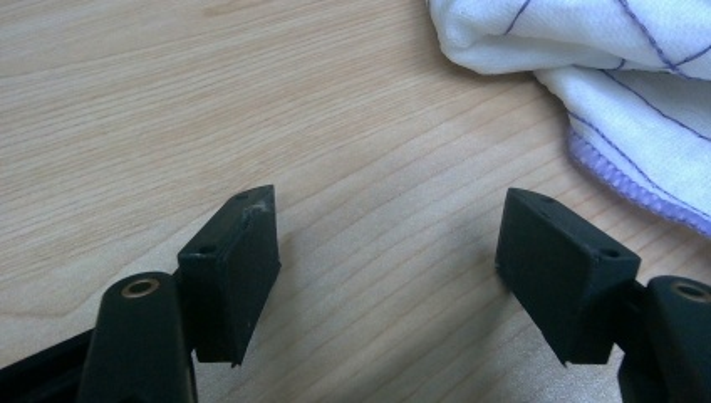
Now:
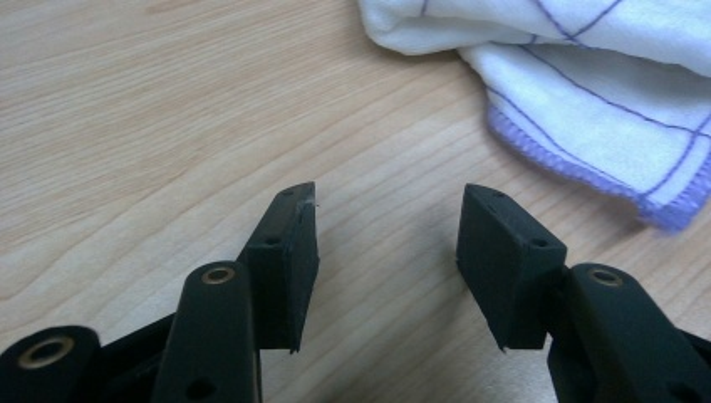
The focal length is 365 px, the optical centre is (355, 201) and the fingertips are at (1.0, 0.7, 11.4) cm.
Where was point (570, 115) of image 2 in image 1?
[664, 149]
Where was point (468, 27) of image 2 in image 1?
[553, 49]
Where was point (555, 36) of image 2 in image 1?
[655, 63]
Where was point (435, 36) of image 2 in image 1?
[515, 56]
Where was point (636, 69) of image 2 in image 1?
out of view
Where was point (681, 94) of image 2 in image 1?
out of view
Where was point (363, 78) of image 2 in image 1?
[432, 95]
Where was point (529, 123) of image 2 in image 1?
[619, 156]
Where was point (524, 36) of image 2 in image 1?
[612, 61]
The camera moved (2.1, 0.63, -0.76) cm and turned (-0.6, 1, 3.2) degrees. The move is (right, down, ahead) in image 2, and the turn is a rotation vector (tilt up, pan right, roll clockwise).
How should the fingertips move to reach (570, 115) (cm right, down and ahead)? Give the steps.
Same point in image 1: (664, 149)
Lens distortion: small
With the camera's turn undone = (664, 149) rotated by (0.6, -1, -3.2) degrees = (650, 129)
Shift in x = 650 − 570 = 80 px
Pixels from centre = 650 − 355 = 295 px
Depth = (focal length × move right − pixels from centre × move ahead) ÷ shift = (365 × 2.1 − 295 × (-0.76)) ÷ 80 = (766.5 − (-224.2)) ÷ 80 = 990.7 ÷ 80 = 12.4 cm
Right of the camera = (x − centre x) × depth ÷ focal length = (570 − 355) × 12.4 ÷ 365 = 7.3 cm
Down from the camera = (y − centre y) × depth ÷ focal length = (115 − 201) × 12.4 ÷ 365 = -2.9 cm
Offset = (right, down, depth) − fingertips = (7.3, -2.9, 12.4) − (1.0, 0.7, 11.4) = (6.3, -3.6, 1.0) cm
Between the fingers? no
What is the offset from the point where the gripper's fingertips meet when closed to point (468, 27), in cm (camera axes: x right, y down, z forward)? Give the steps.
Same point in image 1: (553, 49)
Lens distortion: small
With the camera's turn undone = (553, 49) rotated by (0.6, -1, -3.2) degrees = (537, 35)
Shift in x = 537 − 468 = 69 px
Pixels from centre = 537 − 355 = 182 px
Depth = (focal length × move right − pixels from centre × move ahead) ÷ shift = (365 × 2.1 − 182 × (-0.76)) ÷ 69 = (766.5 − (-138.32)) ÷ 69 = 904.82 ÷ 69 = 13.1 cm
Right of the camera = (x − centre x) × depth ÷ focal length = (468 − 355) × 13.1 ÷ 365 = 4.1 cm
Down from the camera = (y − centre y) × depth ÷ focal length = (27 − 201) × 13.1 ÷ 365 = -6.2 cm
Offset = (right, down, depth) − fingertips = (4.1, -6.2, 13.1) − (1.0, 0.7, 11.4) = (3.1, -6.9, 1.7) cm
Between the fingers? no
